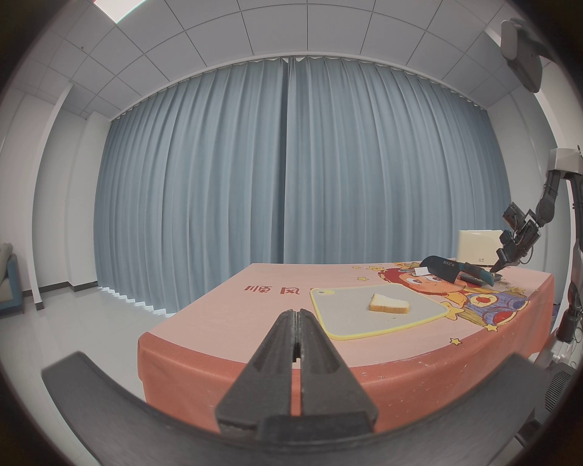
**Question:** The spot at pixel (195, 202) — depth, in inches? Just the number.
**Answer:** 49.6

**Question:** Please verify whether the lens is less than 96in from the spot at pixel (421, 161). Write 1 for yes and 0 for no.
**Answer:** 1

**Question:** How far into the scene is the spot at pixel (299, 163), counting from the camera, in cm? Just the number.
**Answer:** 119.1

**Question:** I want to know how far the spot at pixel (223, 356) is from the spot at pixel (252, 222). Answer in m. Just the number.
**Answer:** 1.098

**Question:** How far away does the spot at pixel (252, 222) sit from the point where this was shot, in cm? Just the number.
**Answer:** 120.5

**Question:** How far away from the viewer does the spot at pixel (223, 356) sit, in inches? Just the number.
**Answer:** 6.0

